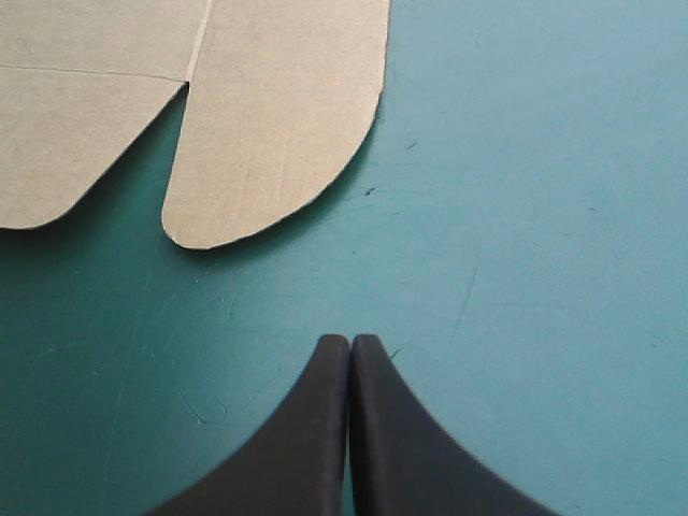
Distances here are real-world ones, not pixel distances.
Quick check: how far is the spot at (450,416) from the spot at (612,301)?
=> roughly 84 millimetres
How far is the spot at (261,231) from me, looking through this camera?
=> roughly 236 millimetres
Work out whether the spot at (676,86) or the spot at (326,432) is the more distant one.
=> the spot at (676,86)
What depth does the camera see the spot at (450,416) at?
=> roughly 203 millimetres
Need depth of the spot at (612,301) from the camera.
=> roughly 222 millimetres
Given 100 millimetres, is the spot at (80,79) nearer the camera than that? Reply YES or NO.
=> NO
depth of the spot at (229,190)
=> roughly 244 millimetres
